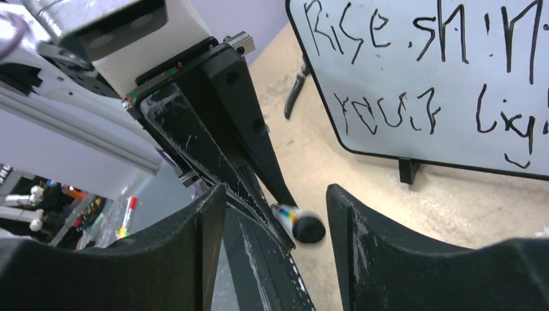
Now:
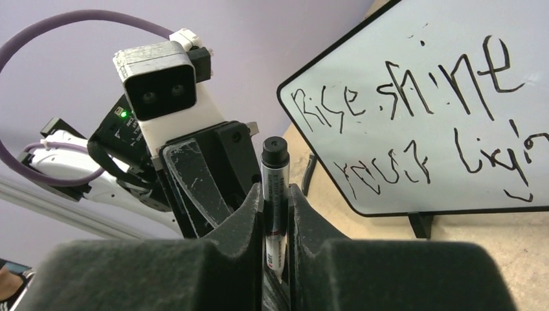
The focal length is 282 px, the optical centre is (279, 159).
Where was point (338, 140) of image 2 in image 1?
[347, 71]
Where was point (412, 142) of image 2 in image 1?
[431, 89]
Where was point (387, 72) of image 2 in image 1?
[434, 3]
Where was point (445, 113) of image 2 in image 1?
[482, 65]
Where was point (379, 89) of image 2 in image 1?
[417, 22]
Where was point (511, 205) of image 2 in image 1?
[504, 168]
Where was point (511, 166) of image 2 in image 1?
[524, 134]
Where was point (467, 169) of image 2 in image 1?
[478, 128]
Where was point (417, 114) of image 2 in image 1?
[449, 60]
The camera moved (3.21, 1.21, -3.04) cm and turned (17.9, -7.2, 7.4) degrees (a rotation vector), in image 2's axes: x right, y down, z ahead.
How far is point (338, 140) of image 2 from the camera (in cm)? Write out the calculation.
In image 1: (347, 71)
Lens distortion: small
Without the rotation = (347, 71) rotated by (-17.9, 7.2, -7.4) degrees = (375, 150)
Parallax in x = 375 − 338 = 37 px
Pixels from centre = 375 − 279 = 96 px
Depth = (focal length × move right − pixels from centre × move ahead) / parallax = (282 × 3.21 − 96 × (-3.04)) / 37 = (905.22 − (-291.84)) / 37 = 1197.06 / 37 = 32.4 cm
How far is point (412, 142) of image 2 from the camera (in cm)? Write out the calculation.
In image 1: (431, 89)
Lens distortion: small
Without the rotation = (431, 89) rotated by (-17.9, 7.2, -7.4) degrees = (468, 155)
Parallax in x = 468 − 412 = 56 px
Pixels from centre = 468 − 279 = 189 px
Depth = (focal length × move right − pixels from centre × move ahead) / parallax = (282 × 3.21 − 189 × (-3.04)) / 56 = (905.22 − (-574.56)) / 56 = 1479.78 / 56 = 26.4 cm
